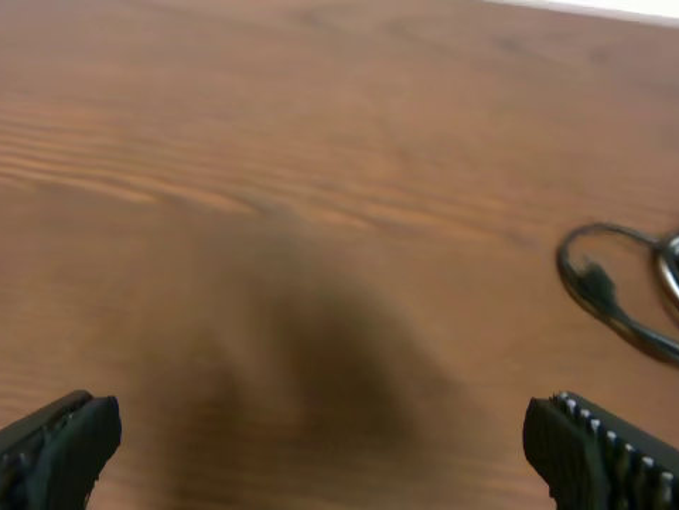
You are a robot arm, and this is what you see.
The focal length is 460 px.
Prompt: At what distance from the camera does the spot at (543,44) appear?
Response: 460 millimeters.

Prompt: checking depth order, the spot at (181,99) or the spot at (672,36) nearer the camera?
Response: The spot at (181,99).

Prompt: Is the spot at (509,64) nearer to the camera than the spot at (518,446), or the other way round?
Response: The spot at (518,446).

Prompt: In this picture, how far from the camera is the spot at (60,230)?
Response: 262 millimeters.

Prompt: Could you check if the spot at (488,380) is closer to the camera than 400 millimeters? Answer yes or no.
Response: Yes.

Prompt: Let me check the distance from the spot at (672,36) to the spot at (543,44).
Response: 169 millimeters.

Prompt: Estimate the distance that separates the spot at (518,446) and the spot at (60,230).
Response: 274 millimeters.

